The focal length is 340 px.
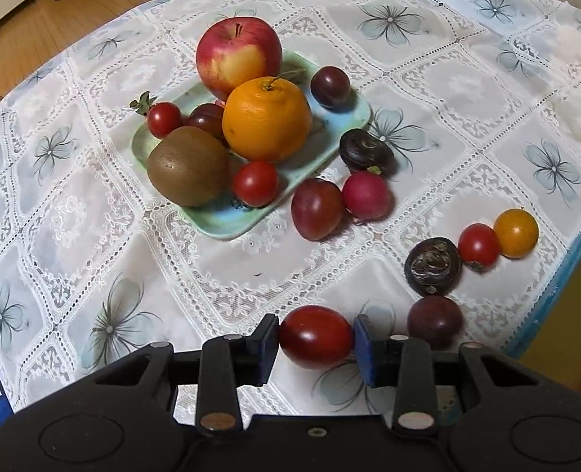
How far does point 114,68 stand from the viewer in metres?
0.330

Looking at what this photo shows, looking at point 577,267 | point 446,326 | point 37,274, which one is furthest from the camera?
point 37,274

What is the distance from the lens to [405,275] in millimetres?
221

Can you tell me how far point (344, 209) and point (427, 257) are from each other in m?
0.067

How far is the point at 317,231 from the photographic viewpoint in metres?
0.228

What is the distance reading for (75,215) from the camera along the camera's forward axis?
250mm

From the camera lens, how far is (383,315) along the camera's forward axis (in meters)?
0.215

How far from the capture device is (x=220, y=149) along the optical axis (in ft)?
0.763

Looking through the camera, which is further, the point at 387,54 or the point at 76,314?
the point at 387,54

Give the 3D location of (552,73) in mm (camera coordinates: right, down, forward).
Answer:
(330, -215, 294)

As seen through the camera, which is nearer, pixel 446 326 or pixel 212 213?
pixel 446 326

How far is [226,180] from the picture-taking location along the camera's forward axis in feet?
0.780

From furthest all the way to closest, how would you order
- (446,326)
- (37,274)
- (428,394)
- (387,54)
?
(387,54) > (37,274) > (446,326) > (428,394)

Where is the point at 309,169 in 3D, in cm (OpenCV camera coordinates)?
(1.4, -5.2, 25.8)

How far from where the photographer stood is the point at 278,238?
0.241 meters

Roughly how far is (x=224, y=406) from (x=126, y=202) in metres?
0.228

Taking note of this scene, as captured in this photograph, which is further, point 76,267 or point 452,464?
point 76,267

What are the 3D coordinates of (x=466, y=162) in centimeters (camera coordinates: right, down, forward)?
(14.9, -6.4, 25.5)

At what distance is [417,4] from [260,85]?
0.261m

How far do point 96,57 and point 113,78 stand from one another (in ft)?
0.241

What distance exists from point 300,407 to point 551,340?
0.655 feet

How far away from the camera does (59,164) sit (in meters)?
0.287

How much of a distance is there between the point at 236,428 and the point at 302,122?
0.699 ft
